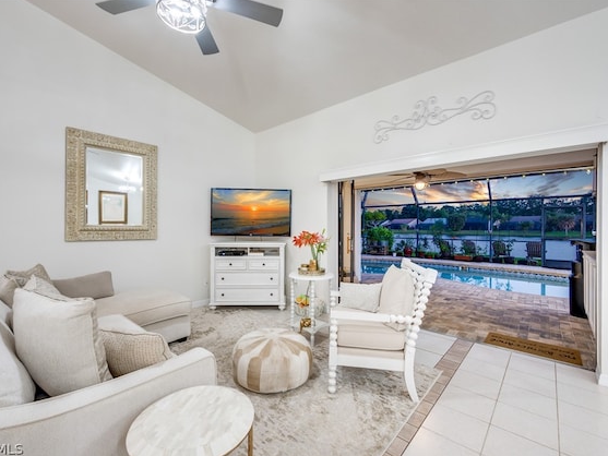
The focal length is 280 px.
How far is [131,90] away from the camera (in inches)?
140

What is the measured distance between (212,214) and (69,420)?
353 centimetres

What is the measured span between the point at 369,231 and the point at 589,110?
8.46m

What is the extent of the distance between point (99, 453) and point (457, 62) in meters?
3.94

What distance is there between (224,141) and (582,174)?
8441mm

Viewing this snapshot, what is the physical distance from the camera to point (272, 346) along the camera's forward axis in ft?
6.92

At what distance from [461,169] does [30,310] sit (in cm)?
561

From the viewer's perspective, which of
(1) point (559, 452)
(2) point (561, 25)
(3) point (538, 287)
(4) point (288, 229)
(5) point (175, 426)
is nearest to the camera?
(5) point (175, 426)

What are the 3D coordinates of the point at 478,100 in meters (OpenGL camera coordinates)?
(1.74, 1.28, -2.84)

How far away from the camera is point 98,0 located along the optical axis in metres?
2.72

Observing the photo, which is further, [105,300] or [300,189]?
[300,189]

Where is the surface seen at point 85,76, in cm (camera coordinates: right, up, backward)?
(-260, 179, -319)

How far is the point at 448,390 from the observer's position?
2.18 metres

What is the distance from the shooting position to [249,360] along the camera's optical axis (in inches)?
79.9

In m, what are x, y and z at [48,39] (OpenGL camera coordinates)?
(-2.82, 2.08, -2.95)

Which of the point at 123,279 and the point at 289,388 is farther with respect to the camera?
the point at 123,279

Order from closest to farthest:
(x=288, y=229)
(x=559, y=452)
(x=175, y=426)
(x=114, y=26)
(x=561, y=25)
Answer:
(x=175, y=426) < (x=559, y=452) < (x=561, y=25) < (x=114, y=26) < (x=288, y=229)

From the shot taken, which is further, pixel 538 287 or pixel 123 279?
pixel 538 287

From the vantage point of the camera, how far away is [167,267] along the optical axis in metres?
3.92

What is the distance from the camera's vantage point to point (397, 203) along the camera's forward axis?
986 centimetres

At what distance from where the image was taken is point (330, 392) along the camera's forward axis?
2.07m

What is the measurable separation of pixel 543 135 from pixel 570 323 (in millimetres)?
2739

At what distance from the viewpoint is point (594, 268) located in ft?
9.96
